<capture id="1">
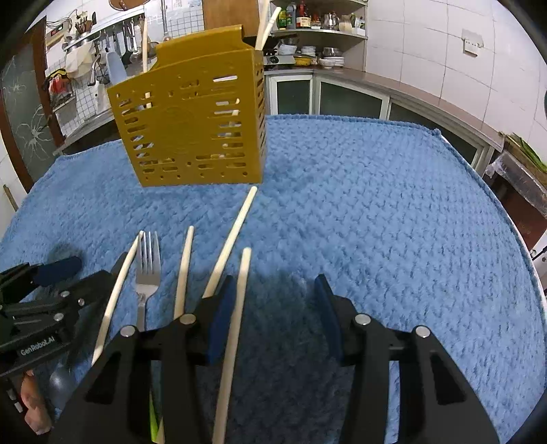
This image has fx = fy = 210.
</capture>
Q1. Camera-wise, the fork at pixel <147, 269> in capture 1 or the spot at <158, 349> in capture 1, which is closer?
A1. the spot at <158, 349> in capture 1

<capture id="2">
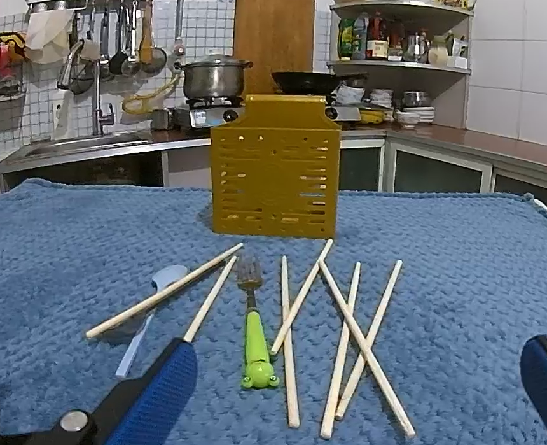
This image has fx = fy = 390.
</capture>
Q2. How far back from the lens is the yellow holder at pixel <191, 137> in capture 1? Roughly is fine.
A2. ~0.17 metres

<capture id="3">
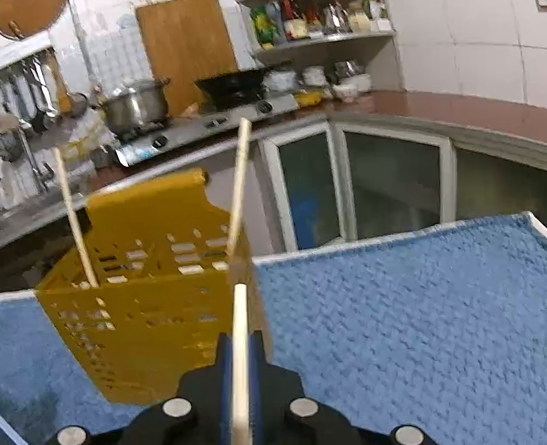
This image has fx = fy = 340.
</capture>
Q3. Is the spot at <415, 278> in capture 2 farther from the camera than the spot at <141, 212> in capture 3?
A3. yes

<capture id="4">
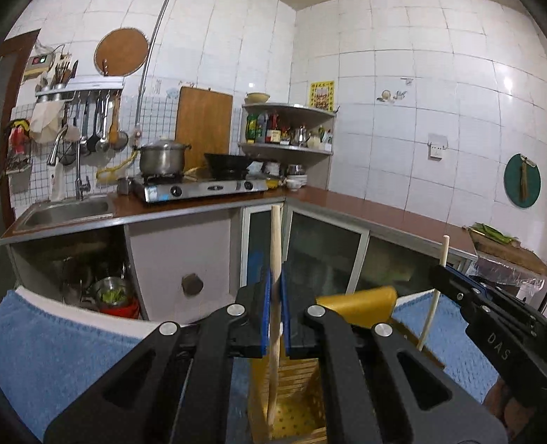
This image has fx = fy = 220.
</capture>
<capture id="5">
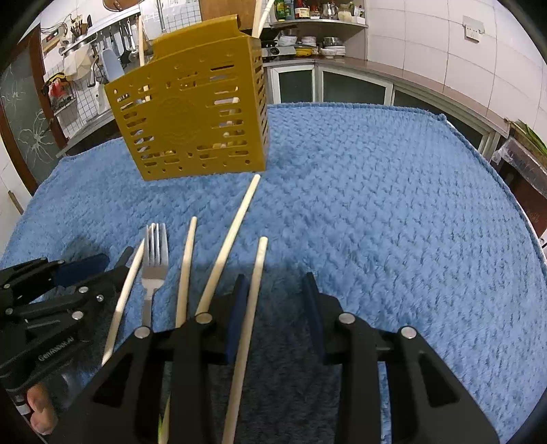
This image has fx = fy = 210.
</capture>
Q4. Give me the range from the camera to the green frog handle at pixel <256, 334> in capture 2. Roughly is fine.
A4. ~0.28 metres

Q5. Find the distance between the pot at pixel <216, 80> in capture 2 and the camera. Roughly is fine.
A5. ~1.42 metres

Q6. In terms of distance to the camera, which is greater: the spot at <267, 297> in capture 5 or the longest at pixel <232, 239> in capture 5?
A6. the longest at pixel <232, 239> in capture 5

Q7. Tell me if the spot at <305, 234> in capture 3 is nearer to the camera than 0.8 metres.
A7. no

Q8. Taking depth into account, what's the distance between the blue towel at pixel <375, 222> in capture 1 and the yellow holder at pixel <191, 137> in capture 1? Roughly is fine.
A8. ~0.18 metres

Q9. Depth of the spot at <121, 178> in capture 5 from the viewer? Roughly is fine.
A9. ~0.23 metres

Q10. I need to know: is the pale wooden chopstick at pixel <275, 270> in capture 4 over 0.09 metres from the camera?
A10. yes

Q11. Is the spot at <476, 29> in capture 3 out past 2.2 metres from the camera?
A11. no

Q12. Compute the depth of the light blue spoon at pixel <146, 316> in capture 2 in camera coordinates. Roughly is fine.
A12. ~0.31 metres

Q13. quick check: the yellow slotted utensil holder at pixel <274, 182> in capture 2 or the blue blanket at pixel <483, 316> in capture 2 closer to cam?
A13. the blue blanket

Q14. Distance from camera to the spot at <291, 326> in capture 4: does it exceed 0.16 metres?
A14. no

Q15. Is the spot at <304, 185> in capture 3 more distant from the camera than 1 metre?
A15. yes

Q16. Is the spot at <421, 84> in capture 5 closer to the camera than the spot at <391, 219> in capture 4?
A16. yes

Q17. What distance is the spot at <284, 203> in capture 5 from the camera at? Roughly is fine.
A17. ~0.17 metres

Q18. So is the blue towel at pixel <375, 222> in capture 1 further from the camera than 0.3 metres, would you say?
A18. no

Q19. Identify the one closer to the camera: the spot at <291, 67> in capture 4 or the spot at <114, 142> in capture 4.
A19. the spot at <114, 142> in capture 4

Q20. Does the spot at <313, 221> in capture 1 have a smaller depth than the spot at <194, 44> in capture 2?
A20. yes

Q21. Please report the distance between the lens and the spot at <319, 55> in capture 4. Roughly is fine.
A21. ~1.52 metres

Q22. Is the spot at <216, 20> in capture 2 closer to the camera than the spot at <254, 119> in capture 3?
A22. no

